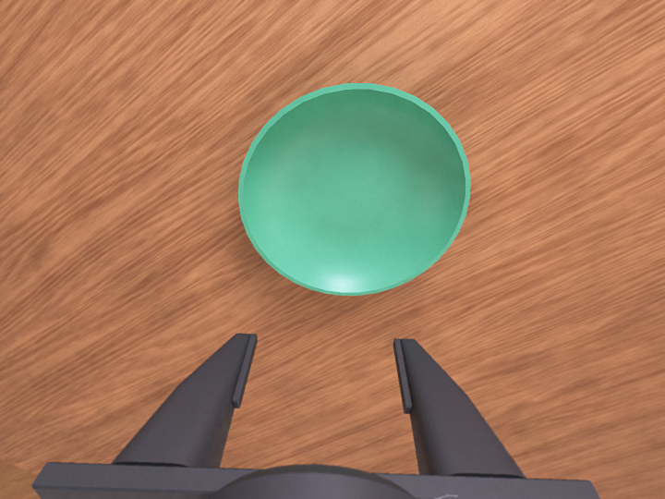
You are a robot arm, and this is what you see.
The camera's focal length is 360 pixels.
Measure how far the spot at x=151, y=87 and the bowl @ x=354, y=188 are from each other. Taking depth into account, the spot at x=151, y=87 and the bowl @ x=354, y=188 are 0.138 m apart.
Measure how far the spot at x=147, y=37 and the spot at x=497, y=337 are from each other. Taking depth into account, the spot at x=147, y=37 and the spot at x=497, y=337 are 0.351 m apart.
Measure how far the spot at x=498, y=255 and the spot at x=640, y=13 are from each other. Taking depth into account, the spot at x=498, y=255 and the spot at x=640, y=13 are 0.164 m apart.
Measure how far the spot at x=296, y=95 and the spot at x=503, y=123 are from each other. Taking depth into account, the spot at x=296, y=95 and the spot at x=503, y=123 are 0.132 m apart.
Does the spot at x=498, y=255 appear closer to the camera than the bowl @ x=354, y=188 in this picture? No.
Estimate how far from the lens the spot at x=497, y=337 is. Along the camera's viewing axis, the spot at x=497, y=337 is 0.337 m out.
